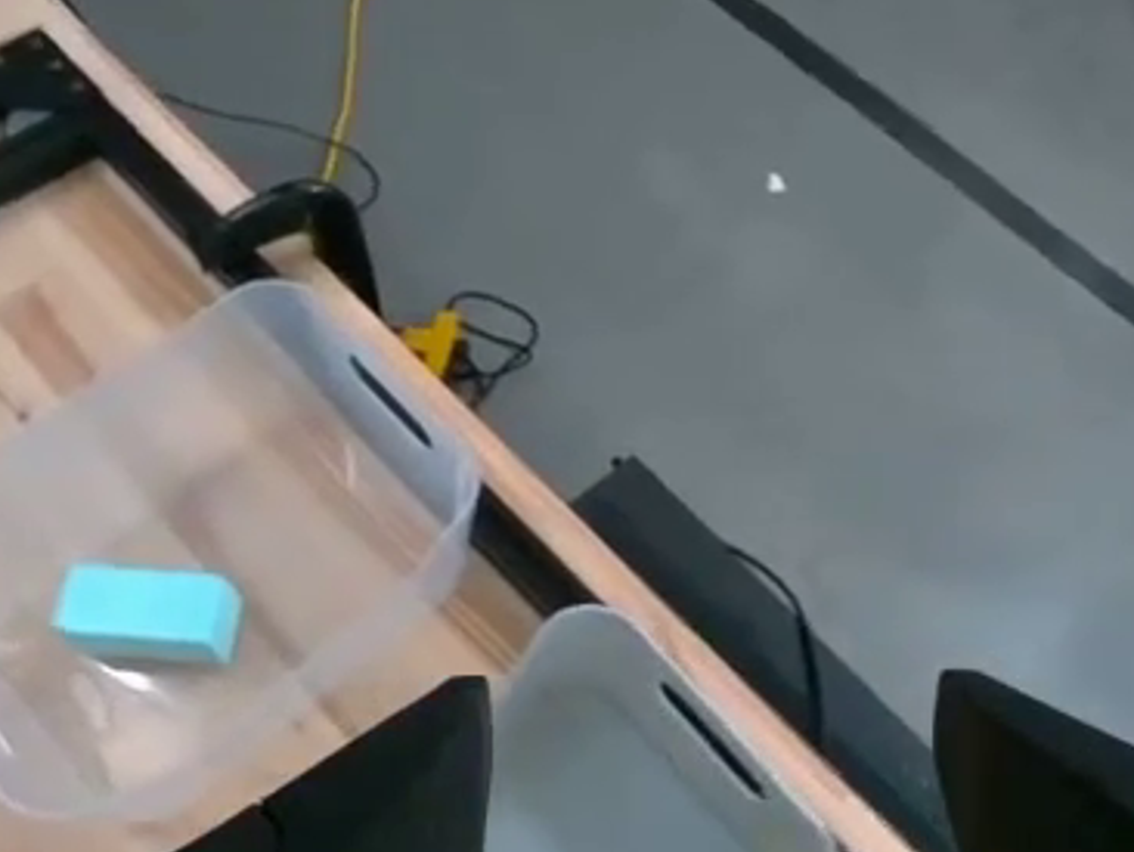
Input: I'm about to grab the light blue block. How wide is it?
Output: Around 0.036 m, I'd say.
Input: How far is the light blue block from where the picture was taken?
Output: Its depth is about 0.399 m.
